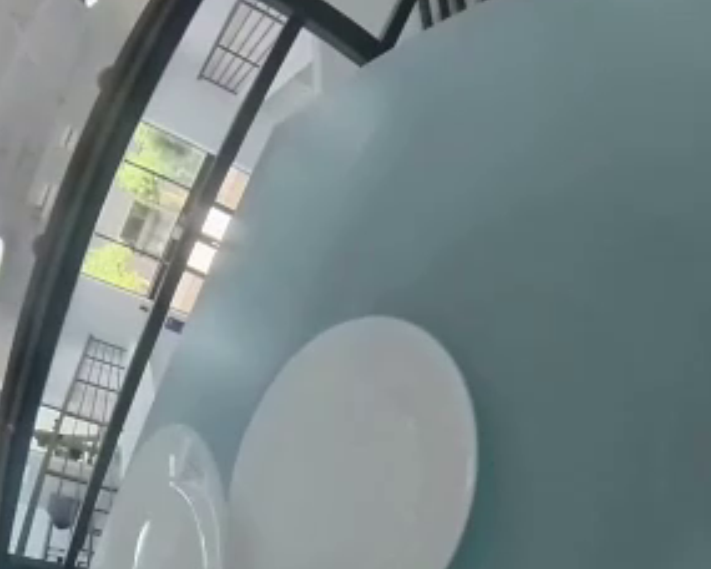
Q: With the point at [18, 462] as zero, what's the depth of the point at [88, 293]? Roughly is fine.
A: 5.51 m
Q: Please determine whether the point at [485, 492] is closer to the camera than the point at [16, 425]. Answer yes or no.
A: yes
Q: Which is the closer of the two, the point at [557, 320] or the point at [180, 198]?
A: the point at [557, 320]
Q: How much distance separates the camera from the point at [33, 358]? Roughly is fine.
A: 0.51 m
